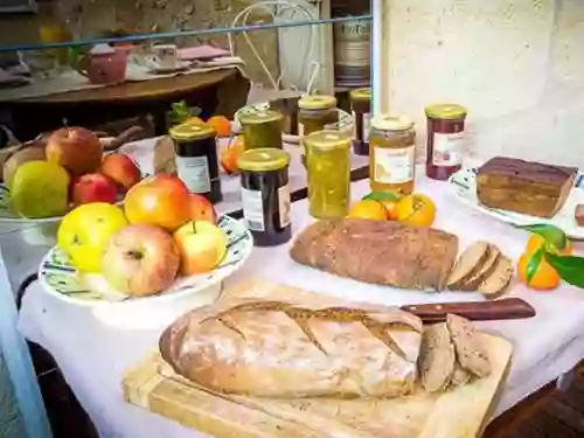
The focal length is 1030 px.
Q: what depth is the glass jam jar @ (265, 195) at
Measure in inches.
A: 54.2 in.
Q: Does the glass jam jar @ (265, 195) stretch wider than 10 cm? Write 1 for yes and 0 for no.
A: 0
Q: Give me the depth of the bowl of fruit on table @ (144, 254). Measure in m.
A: 1.201 m.
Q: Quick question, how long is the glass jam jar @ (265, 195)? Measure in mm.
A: 131 mm.
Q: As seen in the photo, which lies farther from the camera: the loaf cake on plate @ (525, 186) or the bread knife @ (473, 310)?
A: The loaf cake on plate.
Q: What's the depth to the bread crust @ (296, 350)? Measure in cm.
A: 107.0 cm.
